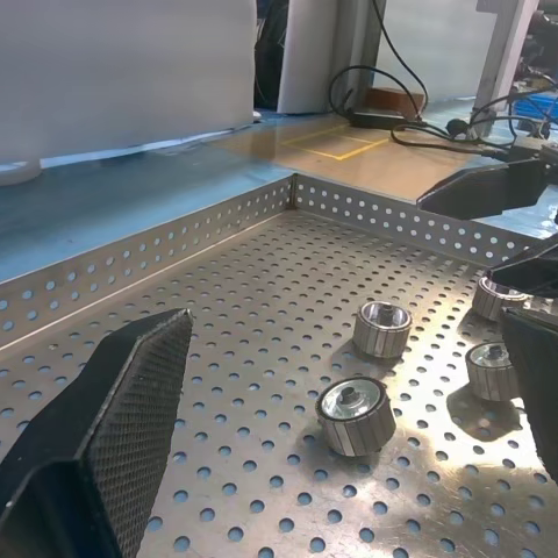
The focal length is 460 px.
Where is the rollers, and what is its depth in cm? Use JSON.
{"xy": [357, 415], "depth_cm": 20.9}
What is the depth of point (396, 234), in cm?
45.5
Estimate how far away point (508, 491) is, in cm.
20.9
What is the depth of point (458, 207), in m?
0.248
